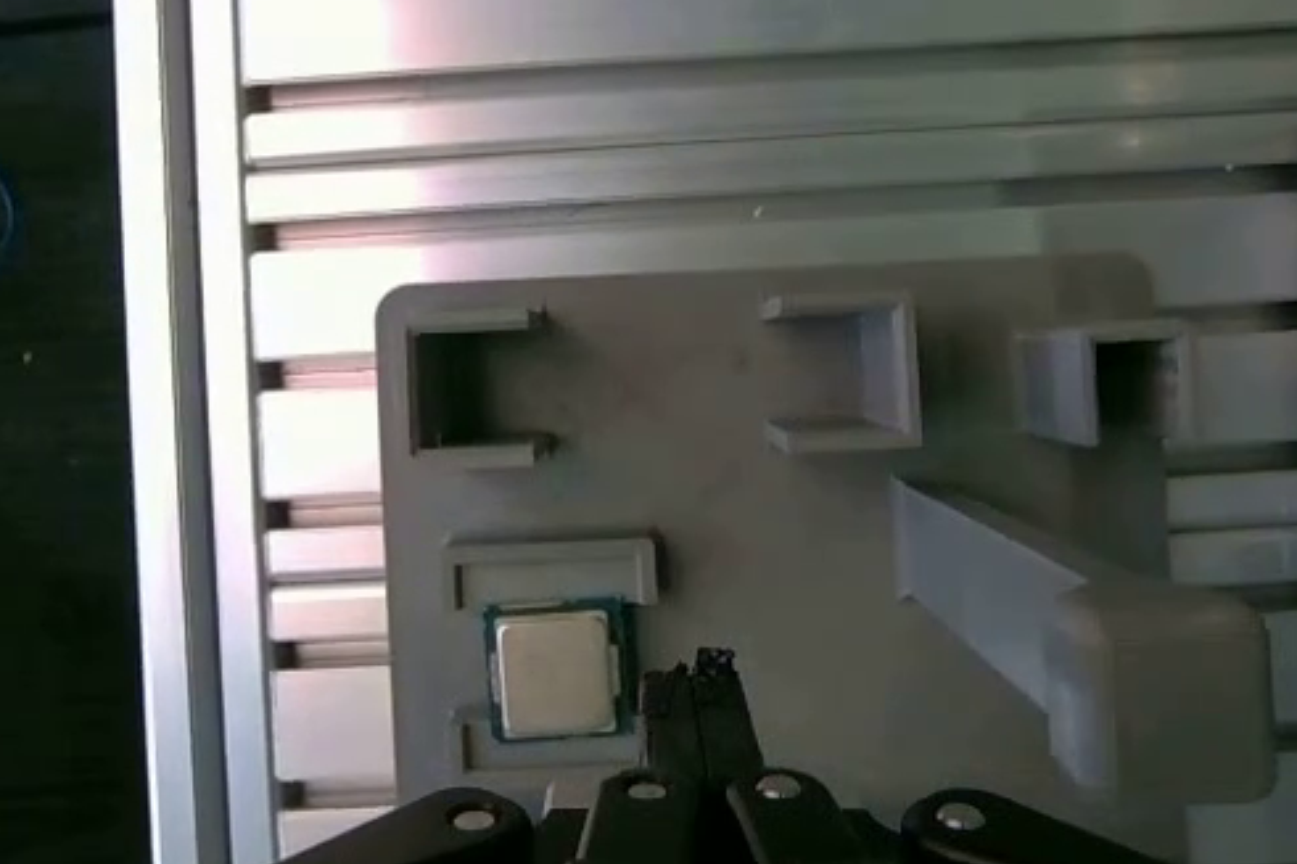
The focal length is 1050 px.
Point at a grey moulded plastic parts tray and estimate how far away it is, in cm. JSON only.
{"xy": [674, 447], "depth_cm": 29.1}
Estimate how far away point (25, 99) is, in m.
1.186
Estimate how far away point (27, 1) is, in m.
1.188
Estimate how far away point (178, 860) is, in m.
0.296
